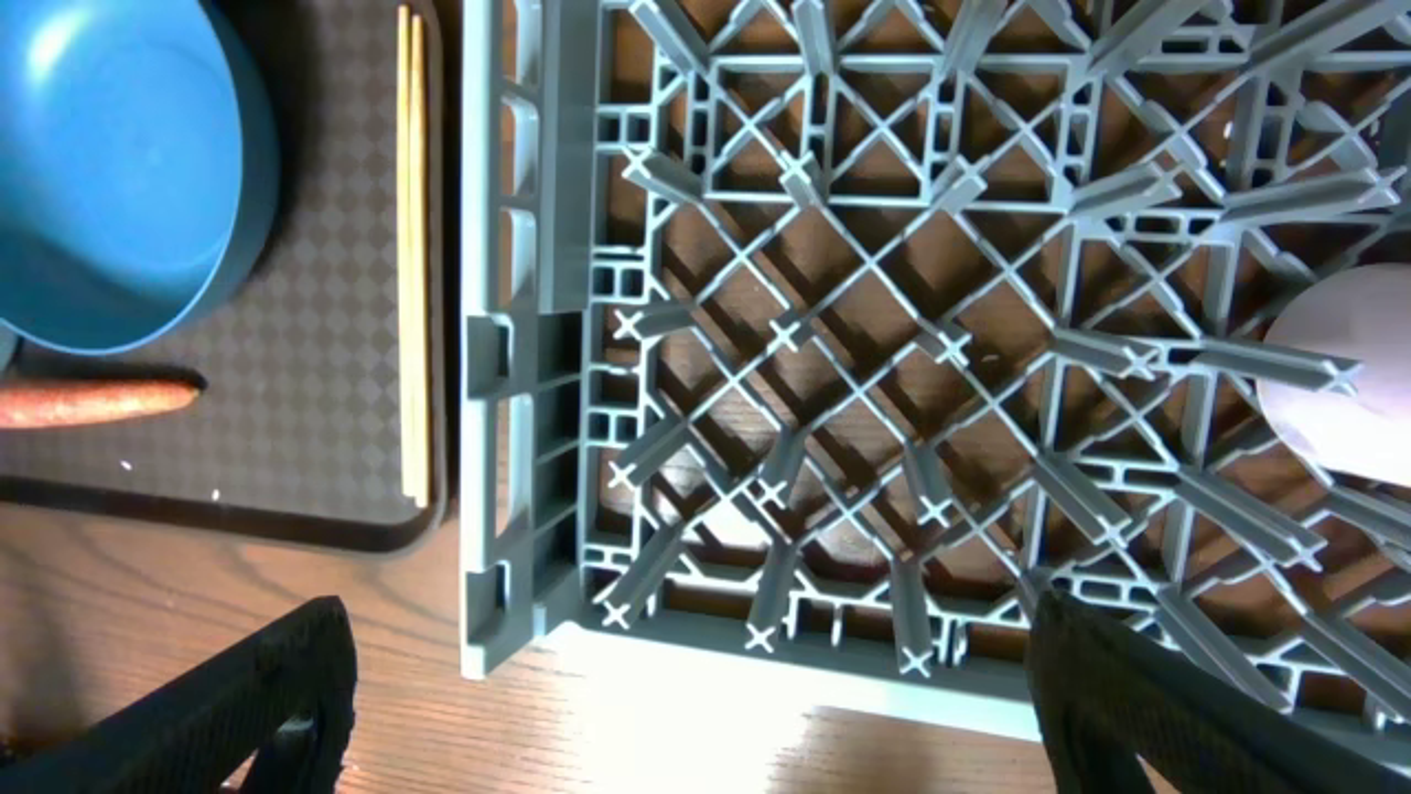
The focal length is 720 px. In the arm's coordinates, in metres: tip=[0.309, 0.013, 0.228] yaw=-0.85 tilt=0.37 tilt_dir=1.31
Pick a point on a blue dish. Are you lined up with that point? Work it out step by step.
Blue dish: at (139, 146)
Going straight down, the gripper lands at: (809, 407)
Error right in the picture ≈ -0.356 m
Error up in the picture ≈ 0.128 m
Picture right, in the arm's axes = (cos(yaw), sin(yaw)) = (cos(-0.85), sin(-0.85)) = (0.660, -0.751)
Picture up, in the arm's axes = (-sin(yaw), cos(yaw)) = (0.751, 0.660)
Move = error right · picture right + error up · picture up = -0.356 · (0.660, -0.751) + 0.128 · (0.751, 0.660) = (-0.139, 0.352) m
Goal = tip + move = (0.309, 0.013) + (-0.139, 0.352) = (0.170, 0.365) m
Length of the move = √((-0.139)² + 0.352²) = 0.378 m
Lined up (within 0.02 m)? 0.378 ≥ 0.02, so no
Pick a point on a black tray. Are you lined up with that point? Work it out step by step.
Black tray: at (272, 464)
Going straight down, the gripper lands at: (809, 407)
Error right in the picture ≈ -0.295 m
Error up in the picture ≈ -0.044 m
Picture right, in the arm's axes = (cos(yaw), sin(yaw)) = (cos(-0.85), sin(-0.85)) = (0.660, -0.751)
Picture up, in the arm's axes = (-sin(yaw), cos(yaw)) = (0.751, 0.660)
Move = error right · picture right + error up · picture up = -0.295 · (0.660, -0.751) + (-0.044) · (0.751, 0.660) = (-0.228, 0.193) m
Goal = tip + move = (0.309, 0.013) + (-0.228, 0.193) = (0.081, 0.206) m
Length of the move = √((-0.228)² + 0.193²) = 0.299 m
Lined up (within 0.02 m)? 0.299 ≥ 0.02, so no
